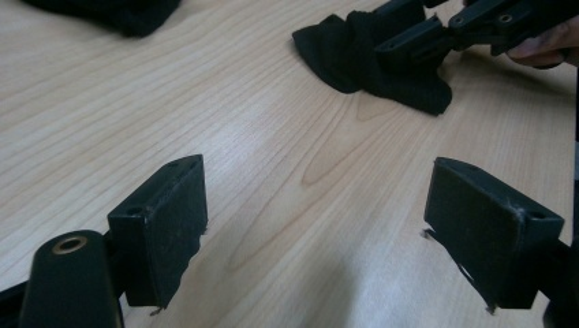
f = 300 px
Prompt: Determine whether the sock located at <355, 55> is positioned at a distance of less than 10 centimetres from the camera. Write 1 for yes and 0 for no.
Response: 0

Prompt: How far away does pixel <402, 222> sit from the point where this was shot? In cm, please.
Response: Roughly 13.5 centimetres.

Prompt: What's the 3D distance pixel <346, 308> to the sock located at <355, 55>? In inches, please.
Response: 5.5 inches

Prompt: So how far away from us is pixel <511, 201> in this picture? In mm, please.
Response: 66 millimetres.

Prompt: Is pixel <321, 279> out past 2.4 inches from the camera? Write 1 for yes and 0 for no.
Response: 1

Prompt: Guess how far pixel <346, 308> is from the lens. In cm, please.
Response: Roughly 10.8 centimetres.

